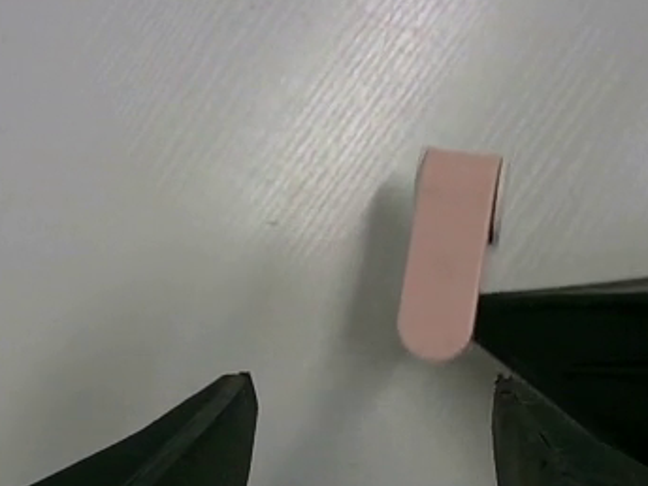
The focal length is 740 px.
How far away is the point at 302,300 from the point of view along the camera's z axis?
0.888 feet

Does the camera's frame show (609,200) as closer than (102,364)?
No

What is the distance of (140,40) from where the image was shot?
266 millimetres

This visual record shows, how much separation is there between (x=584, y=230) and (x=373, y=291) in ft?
0.286

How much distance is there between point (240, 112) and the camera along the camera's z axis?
0.884ft

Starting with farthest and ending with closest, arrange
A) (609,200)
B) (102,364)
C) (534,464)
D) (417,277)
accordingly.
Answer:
(609,200)
(102,364)
(417,277)
(534,464)

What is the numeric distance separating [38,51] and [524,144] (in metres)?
0.175

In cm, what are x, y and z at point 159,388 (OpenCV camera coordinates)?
(-5.8, 5.2, 26.5)

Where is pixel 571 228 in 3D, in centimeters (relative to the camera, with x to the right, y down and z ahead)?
(9.7, -0.6, 28.2)

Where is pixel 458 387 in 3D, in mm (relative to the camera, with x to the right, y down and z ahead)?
(52, 55, 276)

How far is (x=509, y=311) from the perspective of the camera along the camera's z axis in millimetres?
224

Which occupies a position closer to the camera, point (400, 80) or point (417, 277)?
point (417, 277)

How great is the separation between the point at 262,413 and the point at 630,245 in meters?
0.157

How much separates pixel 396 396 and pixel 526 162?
0.102 metres

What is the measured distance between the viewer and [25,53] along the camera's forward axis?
26.3 centimetres

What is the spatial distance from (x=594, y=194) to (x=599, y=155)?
1.6 cm

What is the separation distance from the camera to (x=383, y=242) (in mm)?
274

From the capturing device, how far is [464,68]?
0.278m

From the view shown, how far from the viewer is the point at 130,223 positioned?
265 mm

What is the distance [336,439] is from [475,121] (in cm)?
13.0

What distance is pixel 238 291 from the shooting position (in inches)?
10.57

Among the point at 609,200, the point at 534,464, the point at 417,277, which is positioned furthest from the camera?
the point at 609,200

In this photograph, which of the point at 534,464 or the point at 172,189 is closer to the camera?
the point at 534,464
